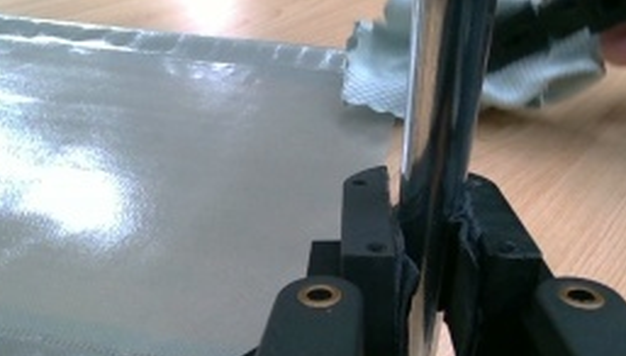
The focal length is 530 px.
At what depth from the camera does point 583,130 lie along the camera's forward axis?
0.285 meters

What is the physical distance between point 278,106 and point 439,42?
9.49 inches

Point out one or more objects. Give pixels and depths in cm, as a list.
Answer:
- upright chrome leg (449, 62): 7.6 cm

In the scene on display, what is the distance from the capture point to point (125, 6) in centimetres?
45.5

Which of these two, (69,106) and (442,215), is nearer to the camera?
(442,215)

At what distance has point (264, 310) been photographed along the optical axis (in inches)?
7.49

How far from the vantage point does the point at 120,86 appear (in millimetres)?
335

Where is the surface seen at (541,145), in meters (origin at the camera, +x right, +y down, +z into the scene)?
(0.123, -0.018, 0.273)

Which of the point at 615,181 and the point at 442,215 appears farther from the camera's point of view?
the point at 615,181

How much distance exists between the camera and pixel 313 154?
10.66 inches

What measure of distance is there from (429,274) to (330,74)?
0.870 ft

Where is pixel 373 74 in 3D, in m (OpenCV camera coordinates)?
(0.033, -0.055, 0.283)

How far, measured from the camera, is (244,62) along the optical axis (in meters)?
0.361

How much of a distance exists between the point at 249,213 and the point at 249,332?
0.211 ft

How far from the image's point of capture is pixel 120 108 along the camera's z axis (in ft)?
1.026

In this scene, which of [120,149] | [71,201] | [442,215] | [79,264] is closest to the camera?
[442,215]

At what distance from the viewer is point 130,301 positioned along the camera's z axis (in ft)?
0.645

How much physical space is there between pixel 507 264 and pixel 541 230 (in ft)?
0.530
